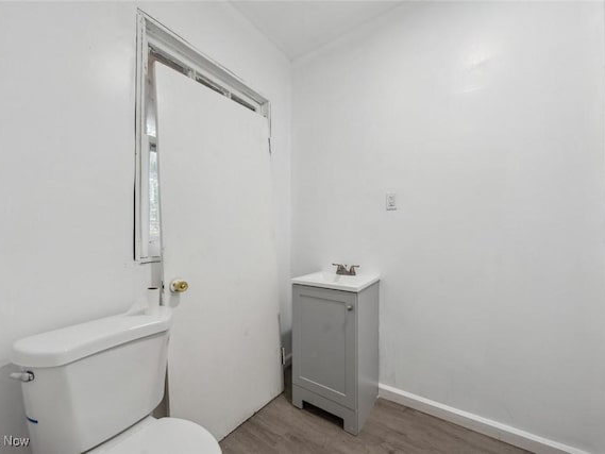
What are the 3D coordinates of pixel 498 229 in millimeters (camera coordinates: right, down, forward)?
(1033, 11, 1362)

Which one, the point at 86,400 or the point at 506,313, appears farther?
the point at 506,313

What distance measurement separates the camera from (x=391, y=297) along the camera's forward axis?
5.55 feet

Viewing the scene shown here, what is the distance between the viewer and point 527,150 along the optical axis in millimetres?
1289

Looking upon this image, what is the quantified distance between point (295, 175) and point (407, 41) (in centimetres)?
116

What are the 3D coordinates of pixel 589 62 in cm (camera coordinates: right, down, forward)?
(130, -74, 115)

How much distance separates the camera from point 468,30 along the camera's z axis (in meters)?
1.45

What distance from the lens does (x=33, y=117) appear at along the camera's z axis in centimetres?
95

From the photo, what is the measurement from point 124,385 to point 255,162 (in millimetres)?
1304

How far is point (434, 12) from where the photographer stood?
155 centimetres

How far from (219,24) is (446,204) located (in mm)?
1722

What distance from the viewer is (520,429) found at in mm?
1299

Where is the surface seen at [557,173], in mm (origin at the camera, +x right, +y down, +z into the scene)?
(1220, -254, 1225)

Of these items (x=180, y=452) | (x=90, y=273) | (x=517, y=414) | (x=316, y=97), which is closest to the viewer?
(x=180, y=452)

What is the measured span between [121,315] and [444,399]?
174 centimetres

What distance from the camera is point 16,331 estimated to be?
35.8 inches

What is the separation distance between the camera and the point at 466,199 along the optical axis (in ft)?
4.76

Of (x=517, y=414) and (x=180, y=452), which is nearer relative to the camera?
(x=180, y=452)

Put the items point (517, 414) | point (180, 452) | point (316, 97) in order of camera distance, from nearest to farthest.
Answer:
point (180, 452), point (517, 414), point (316, 97)

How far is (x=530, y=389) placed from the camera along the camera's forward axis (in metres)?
1.28

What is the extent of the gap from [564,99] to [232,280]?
1896 millimetres

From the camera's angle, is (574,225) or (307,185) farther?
(307,185)

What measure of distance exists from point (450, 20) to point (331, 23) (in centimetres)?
76
